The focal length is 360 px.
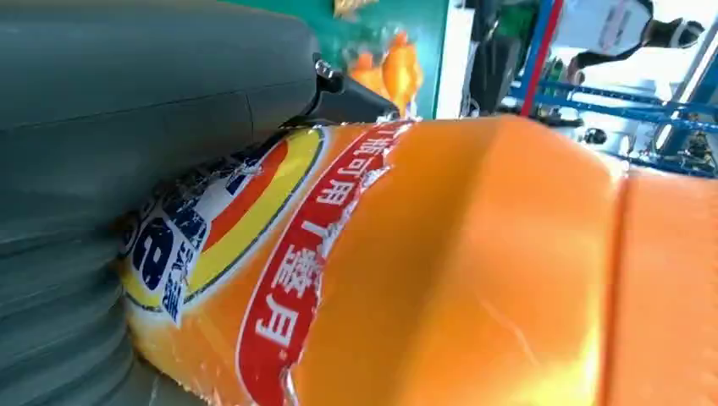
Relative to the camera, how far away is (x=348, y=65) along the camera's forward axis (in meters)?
0.481

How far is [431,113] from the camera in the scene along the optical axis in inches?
34.45
